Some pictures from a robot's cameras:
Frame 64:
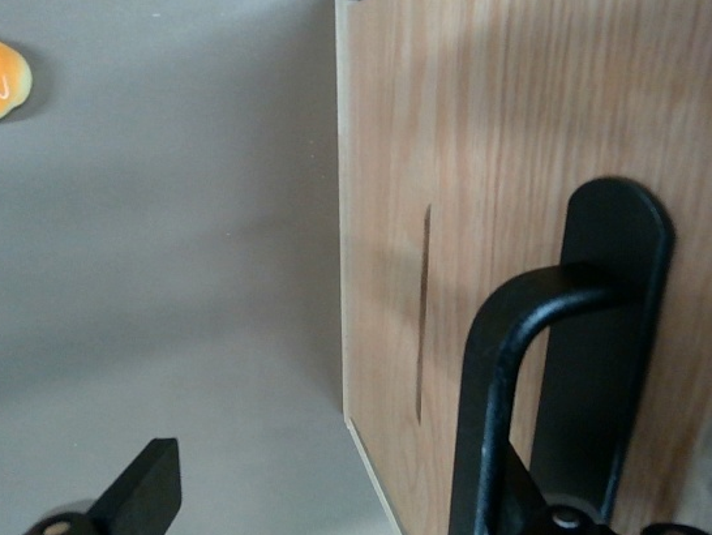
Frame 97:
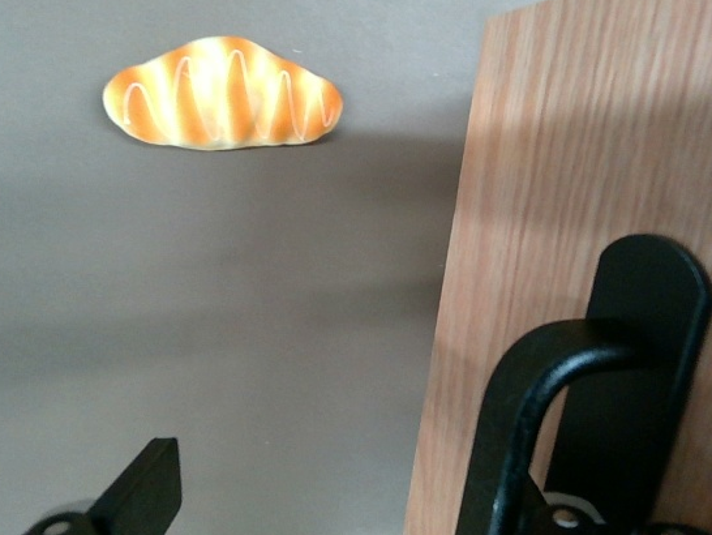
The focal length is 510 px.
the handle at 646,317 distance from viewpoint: 12 centimetres
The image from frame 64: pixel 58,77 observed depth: 29 centimetres
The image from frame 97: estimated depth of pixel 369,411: 41 centimetres
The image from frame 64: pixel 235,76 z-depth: 32 centimetres
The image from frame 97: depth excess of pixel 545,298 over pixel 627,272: 3 centimetres
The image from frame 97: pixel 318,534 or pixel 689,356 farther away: Pixel 318,534
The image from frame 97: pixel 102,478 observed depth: 37 centimetres
